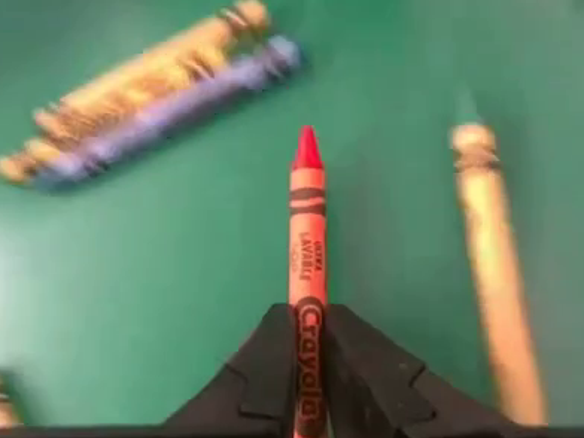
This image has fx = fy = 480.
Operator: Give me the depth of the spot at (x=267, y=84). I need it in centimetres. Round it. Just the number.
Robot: 14
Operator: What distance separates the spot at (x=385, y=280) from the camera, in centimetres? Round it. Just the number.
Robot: 12
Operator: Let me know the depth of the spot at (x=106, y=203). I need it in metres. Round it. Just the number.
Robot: 0.14
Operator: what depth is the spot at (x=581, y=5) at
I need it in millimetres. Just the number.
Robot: 125
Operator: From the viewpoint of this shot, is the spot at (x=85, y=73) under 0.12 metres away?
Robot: No
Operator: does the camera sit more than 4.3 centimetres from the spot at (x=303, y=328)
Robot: Yes
